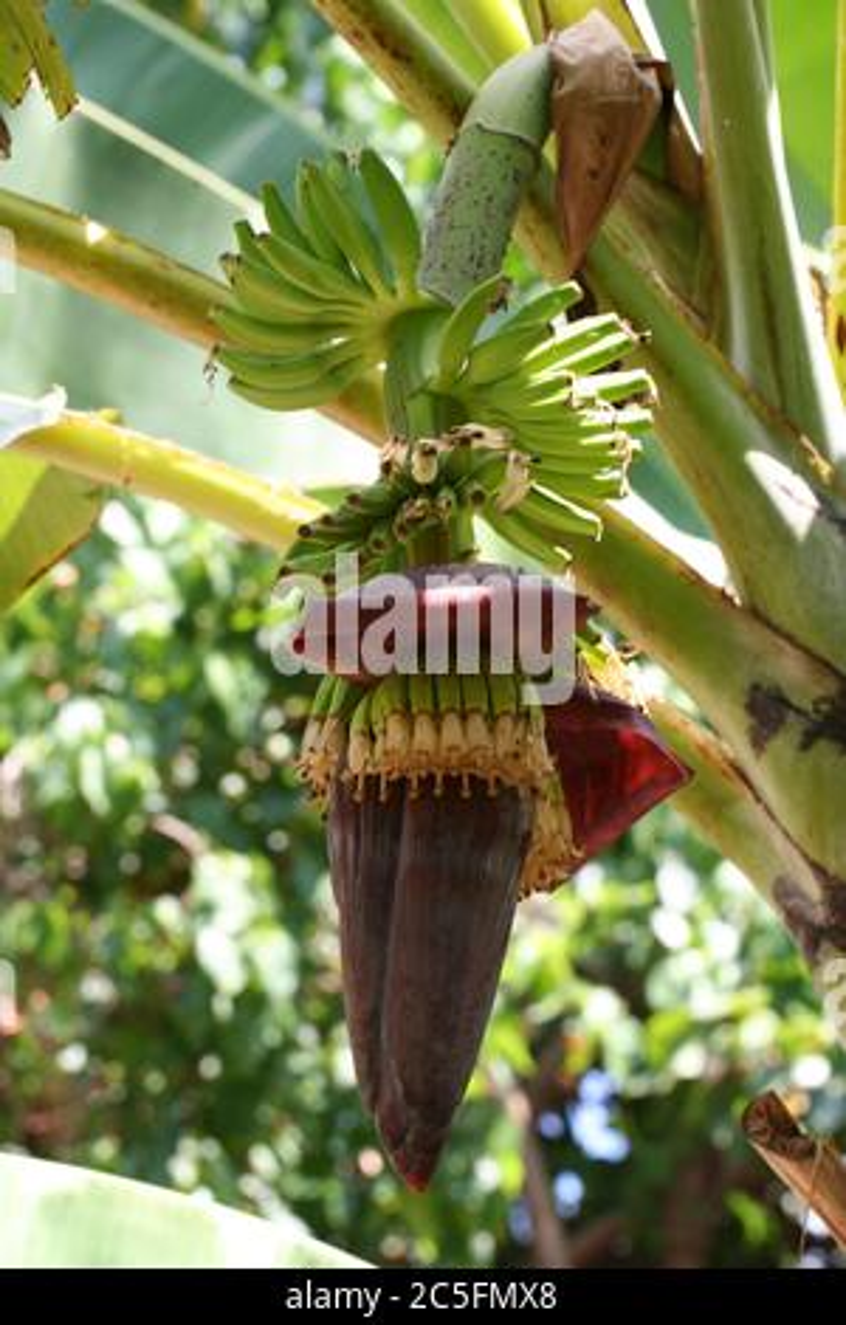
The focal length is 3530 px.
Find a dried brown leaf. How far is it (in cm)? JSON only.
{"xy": [599, 122], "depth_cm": 192.8}
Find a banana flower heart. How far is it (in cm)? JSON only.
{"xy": [458, 864], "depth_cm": 170.4}
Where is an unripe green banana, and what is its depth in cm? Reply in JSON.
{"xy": [291, 365], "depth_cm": 195.7}
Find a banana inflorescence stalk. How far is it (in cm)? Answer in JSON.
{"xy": [446, 469], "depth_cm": 177.5}
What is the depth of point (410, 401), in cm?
181.7
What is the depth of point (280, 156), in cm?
286.2
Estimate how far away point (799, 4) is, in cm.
272.9
